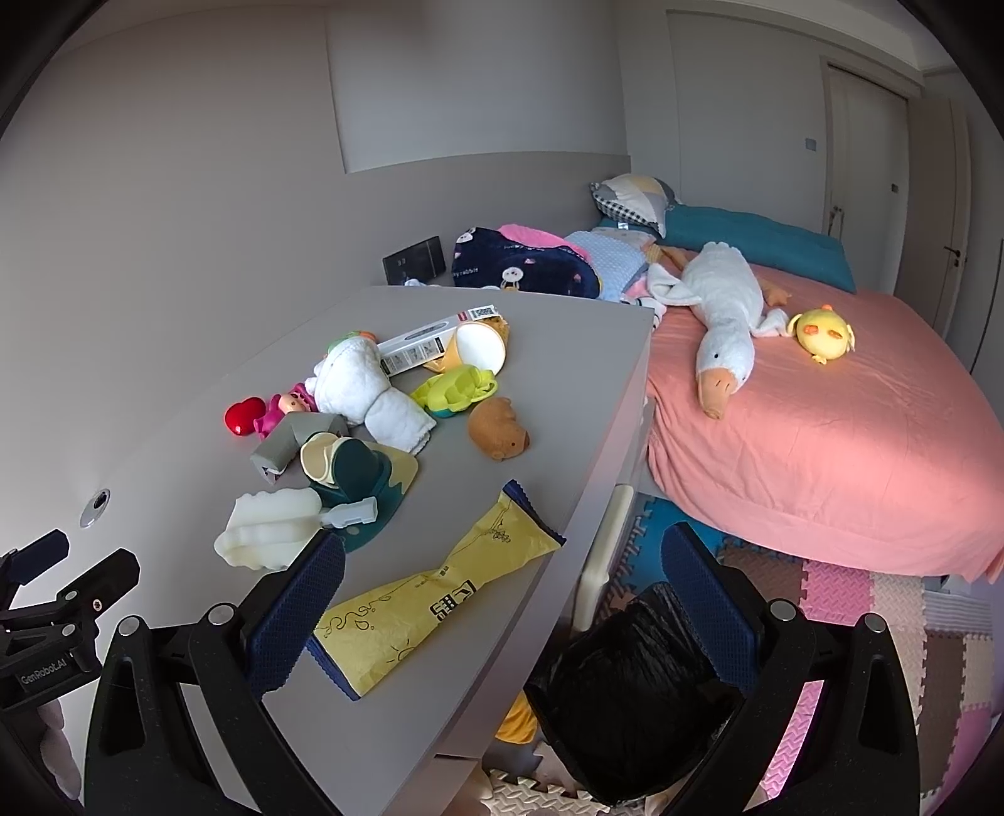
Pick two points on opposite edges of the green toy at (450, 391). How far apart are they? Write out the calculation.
Actual size ≈ 6.2 cm
Edges: (422, 406), (490, 372)
Apparent size = sqrt((490 - 422)^2 + (406 - 372)^2) = 76 px
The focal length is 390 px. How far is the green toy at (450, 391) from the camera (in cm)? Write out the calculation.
Depth = focal length * actual size / apparent size = 390 * 6.2 / 76 = 31.8 cm
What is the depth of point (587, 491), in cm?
25.8
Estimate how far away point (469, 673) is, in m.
0.16
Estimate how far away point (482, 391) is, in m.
0.30
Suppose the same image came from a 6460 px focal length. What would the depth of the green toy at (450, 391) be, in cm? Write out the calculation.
Depth = focal length * actual size / apparent size = 6460 * 6.2 / 76 = 527.0 cm
